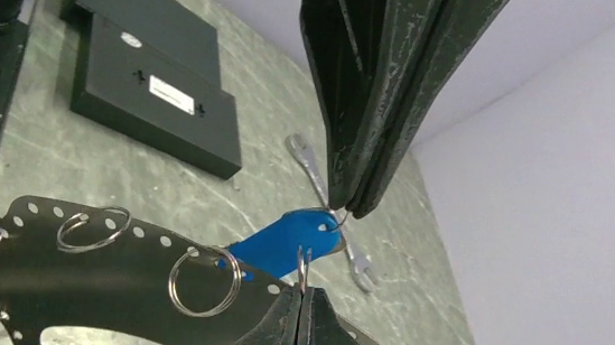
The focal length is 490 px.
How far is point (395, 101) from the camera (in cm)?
13.6
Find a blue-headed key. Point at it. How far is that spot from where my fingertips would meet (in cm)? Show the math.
Where the fingertips would meet: pixel (305, 299), depth ≈ 14.9 cm
Blue-headed key: pixel (304, 229), depth ≈ 16.1 cm
Ahead = object depth - fingertip depth = 16.1 - 14.9 = 1.2 cm
Right of the fingertips ≈ -0.1 cm
Down from the fingertips ≈ -2.2 cm
Straight-line distance = sqrt(ahead^2 + right^2 + down^2) = sqrt(1.2^2 + (-0.1)^2 + (-2.2)^2) = 2.5 cm
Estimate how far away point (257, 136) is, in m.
0.576
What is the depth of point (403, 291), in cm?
68.5
